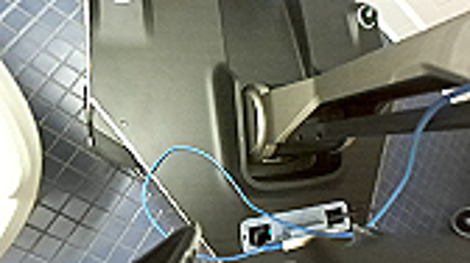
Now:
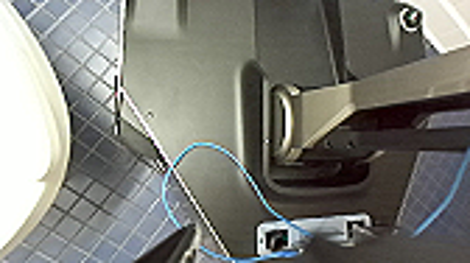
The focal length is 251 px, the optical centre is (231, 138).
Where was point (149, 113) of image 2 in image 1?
[123, 121]
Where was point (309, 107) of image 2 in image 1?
[278, 104]
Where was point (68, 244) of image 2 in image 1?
out of view
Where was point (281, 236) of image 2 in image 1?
[264, 231]
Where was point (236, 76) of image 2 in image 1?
[207, 79]
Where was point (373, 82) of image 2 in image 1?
[332, 76]
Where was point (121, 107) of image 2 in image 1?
[93, 117]
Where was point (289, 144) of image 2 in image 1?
[263, 140]
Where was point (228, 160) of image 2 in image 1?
[207, 163]
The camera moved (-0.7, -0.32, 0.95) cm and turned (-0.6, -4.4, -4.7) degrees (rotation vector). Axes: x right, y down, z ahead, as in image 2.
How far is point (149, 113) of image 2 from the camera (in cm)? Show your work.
Same point in image 1: (123, 121)
Lens distortion: small
Corrected for the turn = (123, 121) rotated by (0.6, 4.4, 4.7) degrees = (147, 111)
Disparity in x = 147 - 149 = -2 px, too small to triangulate
Estimated depth ≈ 38.1 cm
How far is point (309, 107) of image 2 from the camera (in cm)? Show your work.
Same point in image 1: (278, 104)
Lens distortion: small
Corrected for the turn = (278, 104) rotated by (0.6, 4.4, 4.7) degrees = (301, 106)
Disparity in x = 301 - 309 = -8 px, too small to triangulate
Estimated depth ≈ 32.0 cm
